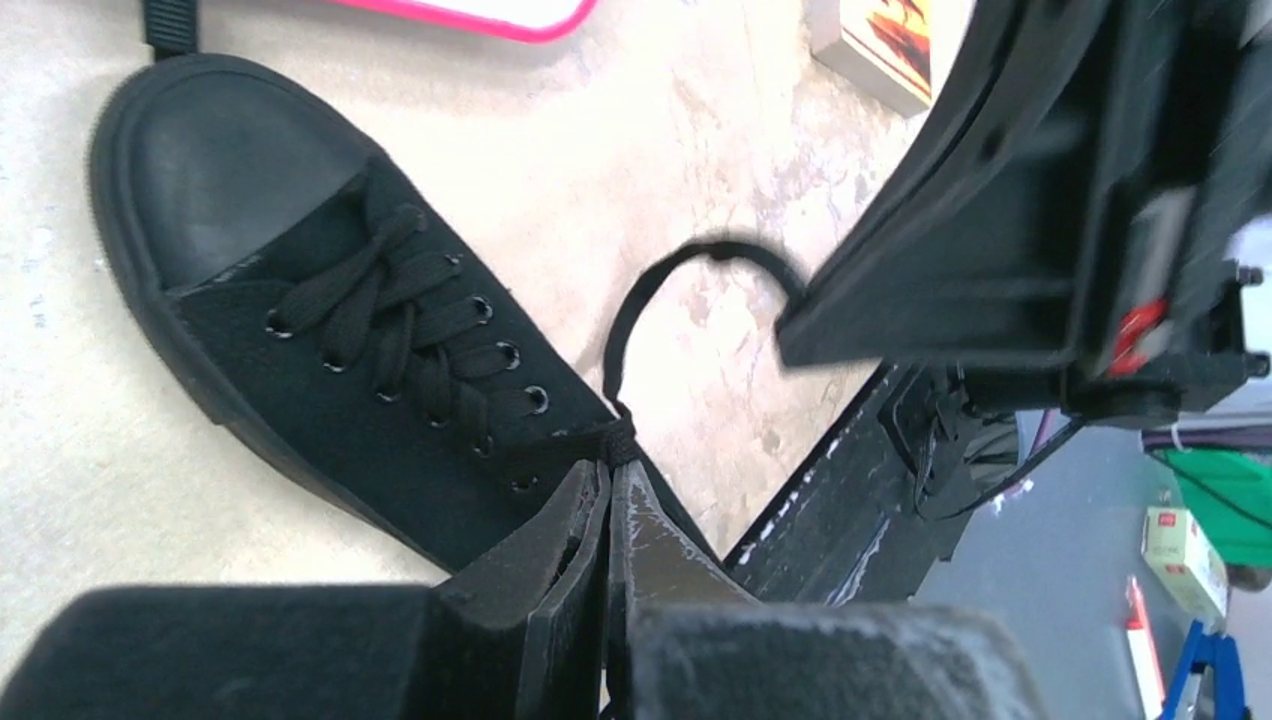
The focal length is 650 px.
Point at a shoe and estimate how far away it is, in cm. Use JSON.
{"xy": [347, 341], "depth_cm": 17.7}
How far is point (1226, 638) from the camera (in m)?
0.624
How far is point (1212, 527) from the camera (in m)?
0.649
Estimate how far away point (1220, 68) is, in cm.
12.9
